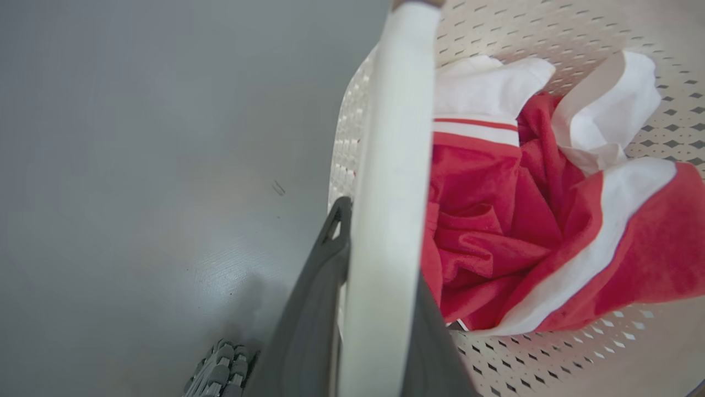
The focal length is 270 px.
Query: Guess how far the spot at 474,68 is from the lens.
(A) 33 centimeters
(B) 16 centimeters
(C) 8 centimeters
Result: (B)
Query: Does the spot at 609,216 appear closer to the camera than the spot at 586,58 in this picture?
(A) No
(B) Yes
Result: (B)
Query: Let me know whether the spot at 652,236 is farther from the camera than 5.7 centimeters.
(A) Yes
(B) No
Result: (A)
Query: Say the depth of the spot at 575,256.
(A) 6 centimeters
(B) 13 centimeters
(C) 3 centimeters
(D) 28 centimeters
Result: (B)
